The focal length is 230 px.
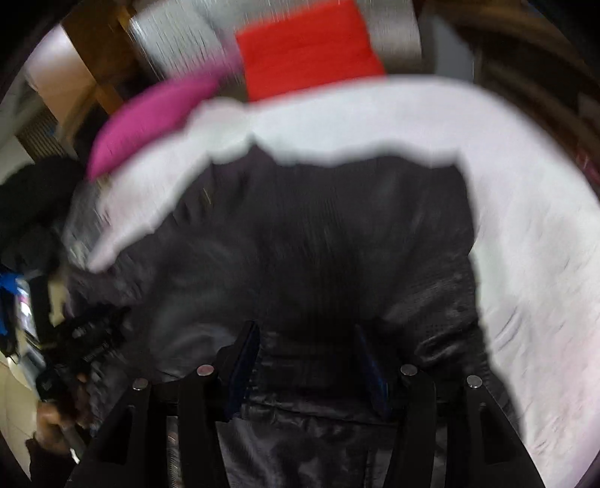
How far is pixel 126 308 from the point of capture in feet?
0.782

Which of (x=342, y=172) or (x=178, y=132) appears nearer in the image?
(x=342, y=172)

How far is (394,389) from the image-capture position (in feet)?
0.222

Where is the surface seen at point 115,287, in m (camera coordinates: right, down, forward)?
(-0.291, 0.036, 0.267)

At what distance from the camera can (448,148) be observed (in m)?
0.216

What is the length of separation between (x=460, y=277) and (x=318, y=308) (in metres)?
0.097

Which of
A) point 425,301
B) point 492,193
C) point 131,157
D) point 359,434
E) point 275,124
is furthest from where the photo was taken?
point 131,157

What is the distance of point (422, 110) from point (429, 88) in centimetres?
14.2

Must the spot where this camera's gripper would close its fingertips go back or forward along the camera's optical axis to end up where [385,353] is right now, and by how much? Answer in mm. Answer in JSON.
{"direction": "back", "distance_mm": 42}

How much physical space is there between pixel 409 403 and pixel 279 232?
168mm

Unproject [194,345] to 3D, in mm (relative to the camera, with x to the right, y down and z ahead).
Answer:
(-94, 70, 174)

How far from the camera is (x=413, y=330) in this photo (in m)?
0.118

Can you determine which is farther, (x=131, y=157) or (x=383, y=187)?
(x=131, y=157)

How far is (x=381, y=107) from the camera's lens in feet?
0.999

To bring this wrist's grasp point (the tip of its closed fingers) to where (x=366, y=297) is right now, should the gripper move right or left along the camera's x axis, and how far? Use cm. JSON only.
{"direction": "right", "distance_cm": 4.0}

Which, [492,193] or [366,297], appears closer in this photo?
[366,297]

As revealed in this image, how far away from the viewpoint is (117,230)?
437mm

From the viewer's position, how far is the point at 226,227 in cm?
23.0

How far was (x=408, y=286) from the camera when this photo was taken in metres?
0.136

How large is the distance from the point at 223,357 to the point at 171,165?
499mm

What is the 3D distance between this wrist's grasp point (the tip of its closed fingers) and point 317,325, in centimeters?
1.9

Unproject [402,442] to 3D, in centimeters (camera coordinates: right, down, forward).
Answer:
(2.7, 4.9, 4.5)

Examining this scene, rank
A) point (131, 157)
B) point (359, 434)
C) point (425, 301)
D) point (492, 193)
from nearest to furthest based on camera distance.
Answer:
point (359, 434)
point (425, 301)
point (492, 193)
point (131, 157)

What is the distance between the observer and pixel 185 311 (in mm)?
195

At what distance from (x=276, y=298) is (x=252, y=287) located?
2.6 cm

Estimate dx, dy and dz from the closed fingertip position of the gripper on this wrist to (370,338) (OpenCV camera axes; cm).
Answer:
(3.0, -0.2, -2.9)

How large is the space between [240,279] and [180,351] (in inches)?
3.44
